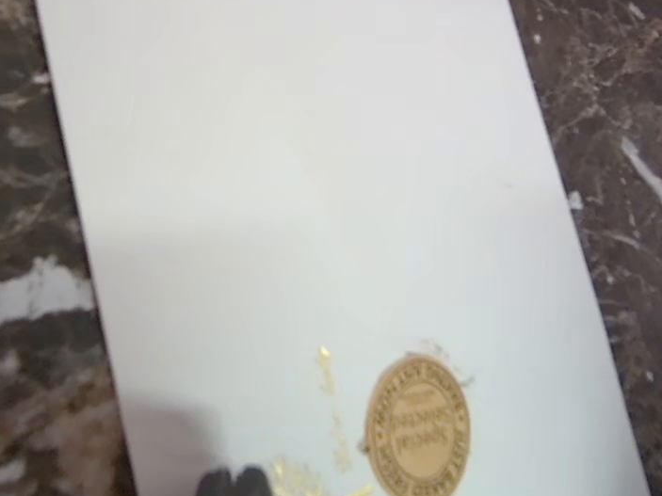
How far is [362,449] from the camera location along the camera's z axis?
0.120 meters

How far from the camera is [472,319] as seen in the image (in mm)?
138

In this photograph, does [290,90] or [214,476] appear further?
[290,90]

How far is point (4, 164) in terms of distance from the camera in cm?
8.6

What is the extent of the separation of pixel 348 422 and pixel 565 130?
0.088 meters

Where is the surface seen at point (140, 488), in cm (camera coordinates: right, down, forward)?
(-2.9, 3.3, 9.6)

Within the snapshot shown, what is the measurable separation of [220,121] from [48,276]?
0.122 feet

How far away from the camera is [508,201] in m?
0.146

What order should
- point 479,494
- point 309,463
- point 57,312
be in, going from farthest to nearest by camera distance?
point 479,494 > point 309,463 > point 57,312

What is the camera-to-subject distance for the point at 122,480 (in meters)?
0.095

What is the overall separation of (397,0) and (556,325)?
75 millimetres

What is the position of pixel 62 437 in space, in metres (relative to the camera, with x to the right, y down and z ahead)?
(-0.039, 0.025, 0.090)

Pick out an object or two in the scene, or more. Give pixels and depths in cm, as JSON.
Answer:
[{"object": "gold seal", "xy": [418, 435], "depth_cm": 12.8}]

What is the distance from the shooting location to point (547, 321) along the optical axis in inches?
5.94

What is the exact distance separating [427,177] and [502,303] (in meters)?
0.030

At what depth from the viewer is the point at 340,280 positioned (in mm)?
119

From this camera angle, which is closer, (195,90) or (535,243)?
(195,90)

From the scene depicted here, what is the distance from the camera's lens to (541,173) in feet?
0.507
